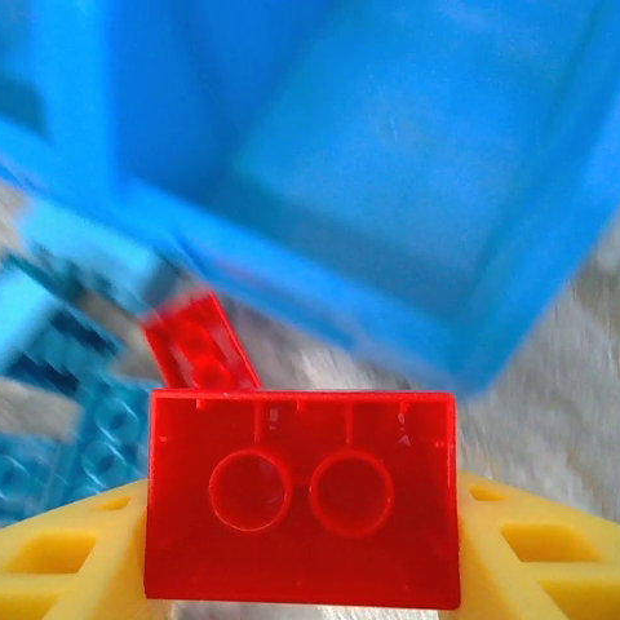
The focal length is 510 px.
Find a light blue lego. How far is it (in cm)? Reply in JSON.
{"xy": [113, 265], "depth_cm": 19.9}
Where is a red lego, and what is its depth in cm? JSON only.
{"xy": [289, 496], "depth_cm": 7.3}
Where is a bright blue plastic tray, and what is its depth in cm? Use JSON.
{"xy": [390, 173], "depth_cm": 23.4}
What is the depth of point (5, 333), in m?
0.157
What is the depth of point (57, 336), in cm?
17.6
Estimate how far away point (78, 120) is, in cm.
16.1
